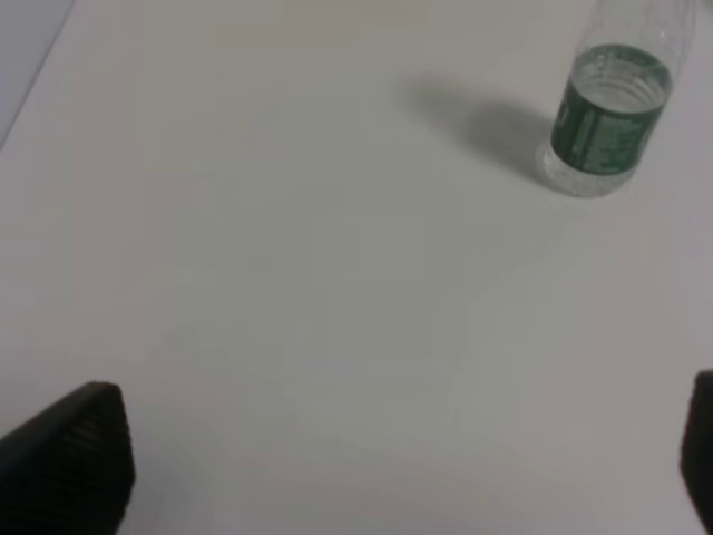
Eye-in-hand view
If the photo were flipped vertically, which side would the bottle located at (x=635, y=45) be on, right or left? right
Panning which way, right or left, would be a mistake if you want the bottle located at (x=635, y=45) centred in the shot? left
